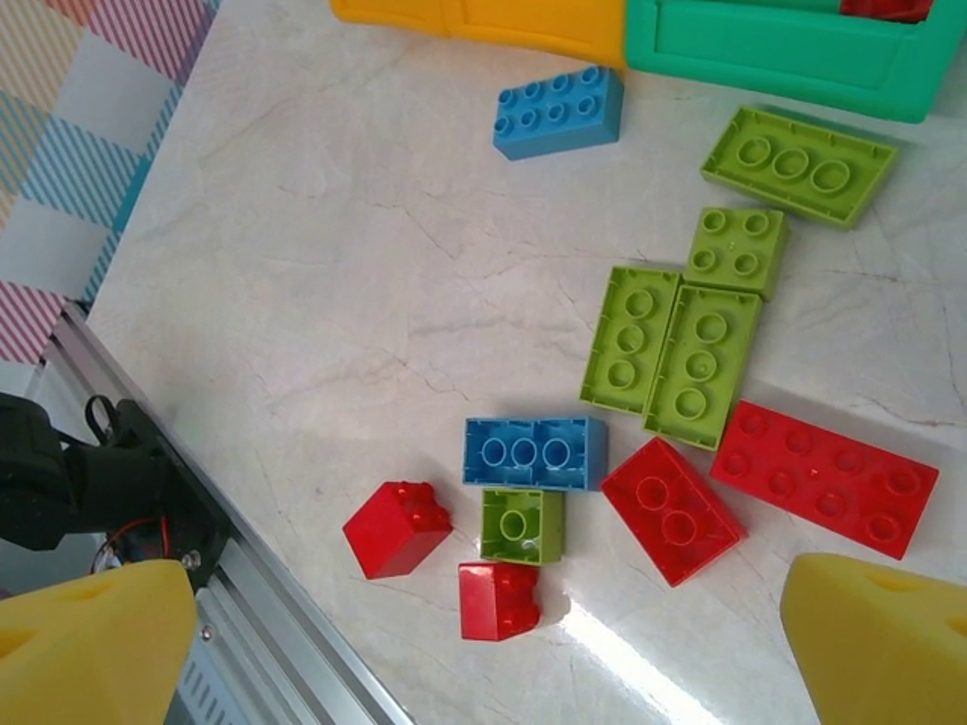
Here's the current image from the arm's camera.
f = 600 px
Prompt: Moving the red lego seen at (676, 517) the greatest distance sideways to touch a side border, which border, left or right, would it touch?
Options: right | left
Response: left

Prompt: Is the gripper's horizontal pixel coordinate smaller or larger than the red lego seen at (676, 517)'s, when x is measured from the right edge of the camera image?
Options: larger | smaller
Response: larger

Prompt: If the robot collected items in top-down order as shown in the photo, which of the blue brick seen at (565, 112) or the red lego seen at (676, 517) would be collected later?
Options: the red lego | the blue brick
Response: the red lego

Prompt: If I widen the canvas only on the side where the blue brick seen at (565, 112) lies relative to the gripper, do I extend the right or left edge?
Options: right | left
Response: right

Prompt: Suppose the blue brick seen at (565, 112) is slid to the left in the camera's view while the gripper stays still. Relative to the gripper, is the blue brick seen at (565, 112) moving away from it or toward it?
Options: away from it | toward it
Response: toward it

